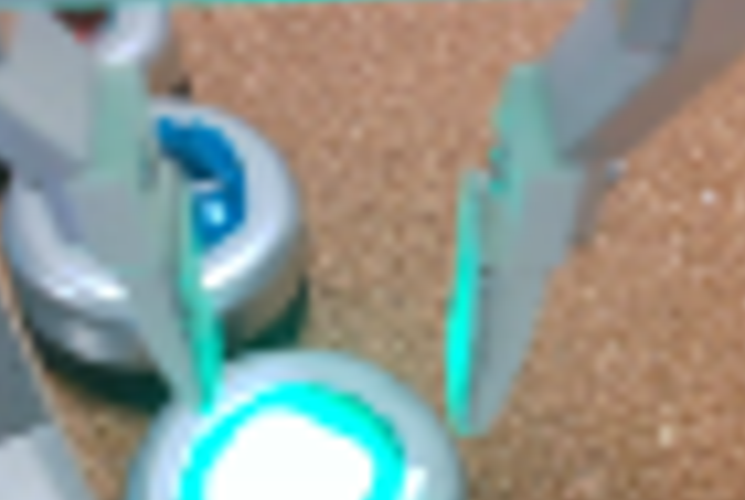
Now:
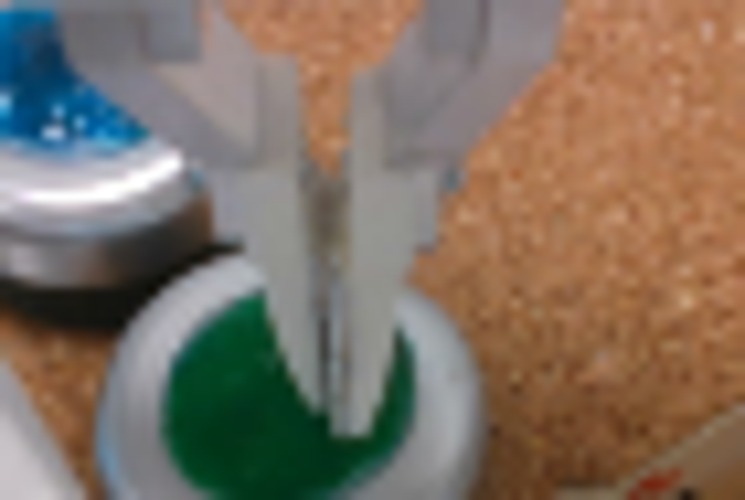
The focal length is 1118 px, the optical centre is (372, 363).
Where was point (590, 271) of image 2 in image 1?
[583, 398]
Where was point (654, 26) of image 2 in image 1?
[664, 188]
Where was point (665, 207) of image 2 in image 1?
[655, 349]
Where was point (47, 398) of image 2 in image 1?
[91, 462]
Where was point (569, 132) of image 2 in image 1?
[579, 273]
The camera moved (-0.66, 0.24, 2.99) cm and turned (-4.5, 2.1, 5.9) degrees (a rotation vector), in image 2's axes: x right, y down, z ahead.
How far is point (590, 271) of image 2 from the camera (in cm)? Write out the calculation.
Match in image 1: (583, 398)
Lens distortion: small
With the camera's turn undone = (583, 398) rotated by (4.5, -2.1, -5.9) degrees = (539, 291)
Disparity in x = 539 − 590 = -51 px
Pixels from centre = 539 − 372 = 167 px
Depth = (focal length × move right − pixels from centre × move ahead) / disparity = (1118 × (-0.66) − 167 × 2.99) / (-51) = (-737.88 − 499.33) / (-51) = -1237.21 / (-51) = 24.3 cm
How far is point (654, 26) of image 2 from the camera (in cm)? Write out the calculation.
Match in image 1: (664, 188)
Lens distortion: small
With the camera's turn undone = (664, 188) rotated by (4.5, -2.1, -5.9) degrees = (601, 71)
Disparity in x = 601 − 654 = -53 px
Pixels from centre = 601 − 372 = 229 px
Depth = (focal length × move right − pixels from centre × move ahead) / disparity = (1118 × (-0.66) − 229 × 2.99) / (-53) = (-737.88 − 684.71) / (-53) = -1422.59 / (-53) = 26.8 cm
